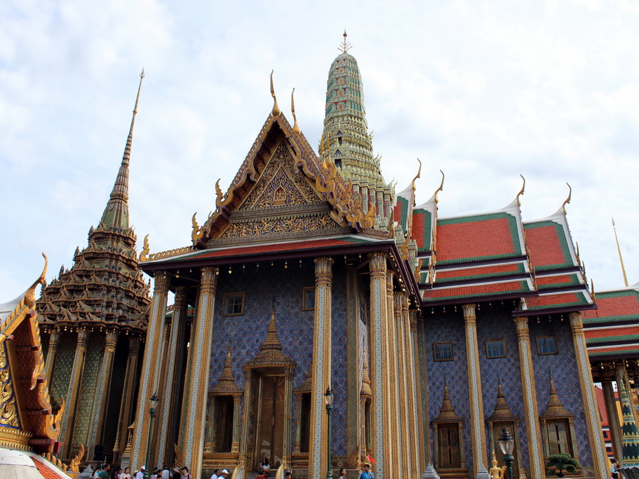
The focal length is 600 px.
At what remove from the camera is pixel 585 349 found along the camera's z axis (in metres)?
18.8

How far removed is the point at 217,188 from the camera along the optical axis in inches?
652

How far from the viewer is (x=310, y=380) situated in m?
14.4

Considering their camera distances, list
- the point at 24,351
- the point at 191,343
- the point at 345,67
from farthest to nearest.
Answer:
1. the point at 345,67
2. the point at 191,343
3. the point at 24,351

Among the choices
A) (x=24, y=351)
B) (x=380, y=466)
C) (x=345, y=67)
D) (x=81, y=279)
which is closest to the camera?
(x=24, y=351)

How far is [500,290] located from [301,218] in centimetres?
756

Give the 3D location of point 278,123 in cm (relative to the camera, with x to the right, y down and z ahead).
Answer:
(-117, -327, 1683)

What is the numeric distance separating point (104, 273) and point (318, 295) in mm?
13534

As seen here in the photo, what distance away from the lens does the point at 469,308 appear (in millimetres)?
19456

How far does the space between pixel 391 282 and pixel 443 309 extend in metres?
5.24

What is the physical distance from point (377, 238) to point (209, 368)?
538 centimetres

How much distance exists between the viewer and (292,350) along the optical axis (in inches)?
593

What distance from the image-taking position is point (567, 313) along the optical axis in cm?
1933

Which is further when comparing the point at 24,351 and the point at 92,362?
the point at 92,362

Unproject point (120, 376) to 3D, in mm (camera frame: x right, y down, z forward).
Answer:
(-7883, 5431, 23563)

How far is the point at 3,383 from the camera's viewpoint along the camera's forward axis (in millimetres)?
3713

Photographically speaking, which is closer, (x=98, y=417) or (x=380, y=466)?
(x=380, y=466)

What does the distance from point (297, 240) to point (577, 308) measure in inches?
378

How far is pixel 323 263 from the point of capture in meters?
14.8

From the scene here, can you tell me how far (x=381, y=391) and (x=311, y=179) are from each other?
602cm

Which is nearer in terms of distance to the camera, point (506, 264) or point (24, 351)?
point (24, 351)

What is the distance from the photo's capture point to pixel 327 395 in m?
11.6

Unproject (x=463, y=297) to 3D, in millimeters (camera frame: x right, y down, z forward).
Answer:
(4709, 1875, 19455)
